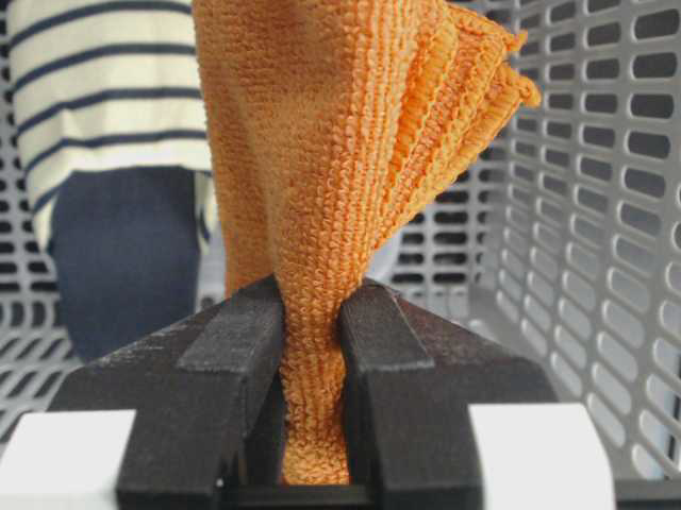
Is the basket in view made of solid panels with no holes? No, its sides are full of rounded slots.
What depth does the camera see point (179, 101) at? 29.0 cm
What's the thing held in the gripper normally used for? It looks like a terry cloth, normally used for wiping or drying.
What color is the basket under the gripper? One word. Gray
